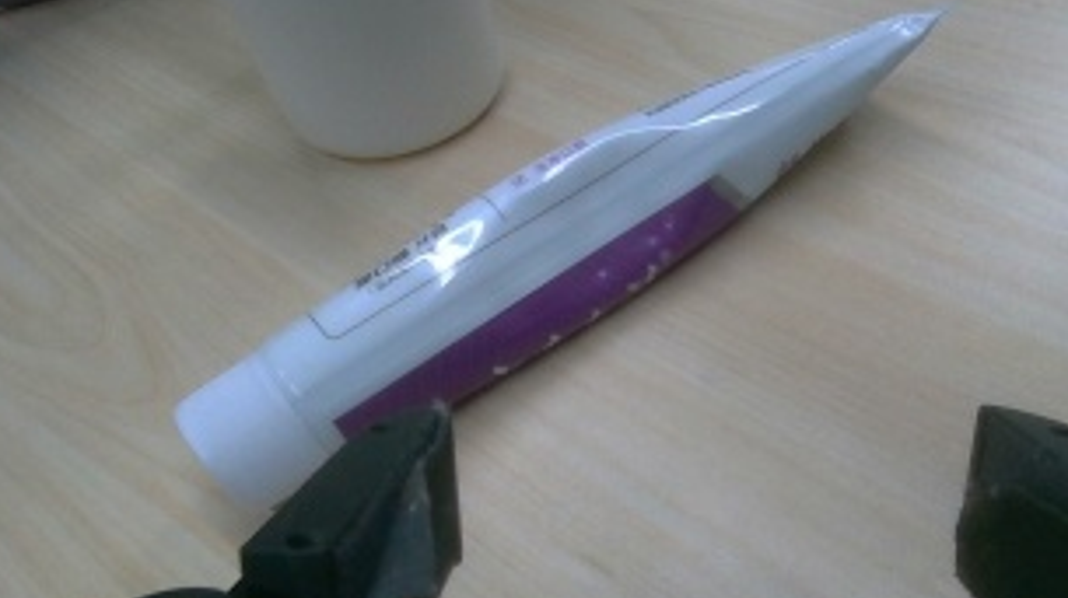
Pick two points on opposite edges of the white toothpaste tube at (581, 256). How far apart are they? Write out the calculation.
Physical size ~ 3.5 cm
Edge pixels: (525, 169), (612, 305)
Size in pixels = sqrt((612 - 525)**2 + (305 - 169)**2) = 161 px
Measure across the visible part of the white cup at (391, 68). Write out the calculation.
Physical size ~ 6.7 cm
Edge pixels: (260, 68), (502, 68)
Size in pixels = 502 - 260 = 242 px
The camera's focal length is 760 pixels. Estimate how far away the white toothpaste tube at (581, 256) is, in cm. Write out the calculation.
Depth = focal length * physical size / size in pixels = 760 * 3.5 / 161 = 16.5 cm
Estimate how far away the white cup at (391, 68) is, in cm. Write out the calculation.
Depth = focal length * physical size / size in pixels = 760 * 6.7 / 242 = 21.0 cm
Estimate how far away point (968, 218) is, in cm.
18.5
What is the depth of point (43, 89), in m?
0.28
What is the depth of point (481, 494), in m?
0.16
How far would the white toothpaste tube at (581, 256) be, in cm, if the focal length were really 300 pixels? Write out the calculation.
Depth = focal length * physical size / size in pixels = 300 * 3.5 / 161 = 6.5 cm
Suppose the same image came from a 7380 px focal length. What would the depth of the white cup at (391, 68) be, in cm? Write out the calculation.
Depth = focal length * physical size / size in pixels = 7380 * 6.7 / 242 = 204.3 cm
